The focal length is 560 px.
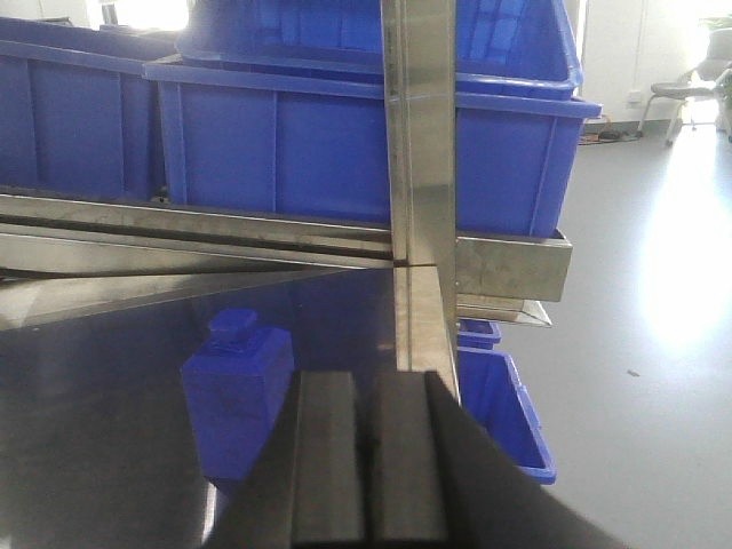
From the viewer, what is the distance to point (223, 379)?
0.905 ft

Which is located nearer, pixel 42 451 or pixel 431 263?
pixel 42 451

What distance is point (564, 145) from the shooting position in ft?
1.885

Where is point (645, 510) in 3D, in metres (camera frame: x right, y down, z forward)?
(0.538, 0.494, 1.097)

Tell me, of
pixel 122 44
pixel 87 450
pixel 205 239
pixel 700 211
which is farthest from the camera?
pixel 700 211

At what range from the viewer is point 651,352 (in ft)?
5.183

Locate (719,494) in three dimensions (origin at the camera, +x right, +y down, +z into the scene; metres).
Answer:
(0.694, 0.472, 1.114)

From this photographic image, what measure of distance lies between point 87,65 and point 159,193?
16.2 centimetres

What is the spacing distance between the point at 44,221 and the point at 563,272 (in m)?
0.554

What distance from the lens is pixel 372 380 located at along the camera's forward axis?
1.323 feet

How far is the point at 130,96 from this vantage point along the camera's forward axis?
63.9cm

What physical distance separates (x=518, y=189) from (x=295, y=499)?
556 mm

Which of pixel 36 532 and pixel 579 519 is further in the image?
pixel 36 532

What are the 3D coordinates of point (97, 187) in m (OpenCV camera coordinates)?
(-0.318, -0.080, 0.675)

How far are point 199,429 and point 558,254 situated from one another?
1.383ft

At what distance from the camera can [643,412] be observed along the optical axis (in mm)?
1353

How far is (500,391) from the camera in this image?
46.12 inches

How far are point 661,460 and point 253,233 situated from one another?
3.500 feet

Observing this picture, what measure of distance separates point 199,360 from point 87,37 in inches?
25.28

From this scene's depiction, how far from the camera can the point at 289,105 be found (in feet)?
1.901

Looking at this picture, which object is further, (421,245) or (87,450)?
(421,245)

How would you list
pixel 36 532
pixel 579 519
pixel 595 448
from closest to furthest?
pixel 579 519 < pixel 36 532 < pixel 595 448

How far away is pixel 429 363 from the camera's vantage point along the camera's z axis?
0.401 m
